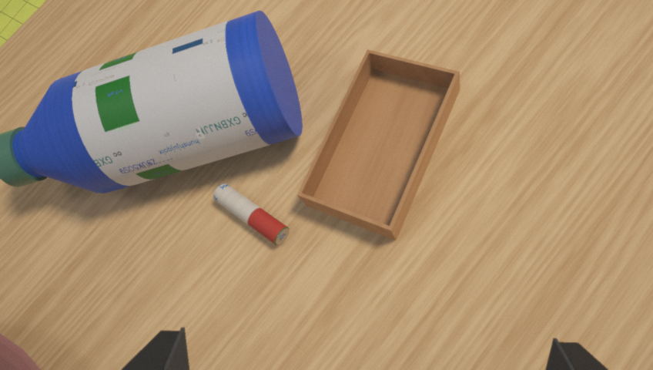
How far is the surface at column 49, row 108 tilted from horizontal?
around 4 degrees
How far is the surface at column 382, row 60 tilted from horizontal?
around 89 degrees
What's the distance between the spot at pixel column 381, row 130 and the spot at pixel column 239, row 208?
around 8.1 cm
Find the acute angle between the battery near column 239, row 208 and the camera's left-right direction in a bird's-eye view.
around 37 degrees
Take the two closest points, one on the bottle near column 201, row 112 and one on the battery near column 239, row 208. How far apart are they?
around 1.2 cm
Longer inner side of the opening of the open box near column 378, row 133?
around 8.1 cm
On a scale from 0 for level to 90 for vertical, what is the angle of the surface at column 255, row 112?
around 61 degrees
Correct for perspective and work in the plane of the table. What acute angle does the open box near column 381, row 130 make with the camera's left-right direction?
around 65 degrees
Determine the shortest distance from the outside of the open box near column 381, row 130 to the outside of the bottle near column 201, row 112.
around 1.2 cm
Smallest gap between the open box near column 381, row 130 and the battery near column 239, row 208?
around 1.4 cm
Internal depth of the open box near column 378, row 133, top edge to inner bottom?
around 1.5 cm
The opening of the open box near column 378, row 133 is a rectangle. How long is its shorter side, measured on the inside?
around 4.5 cm
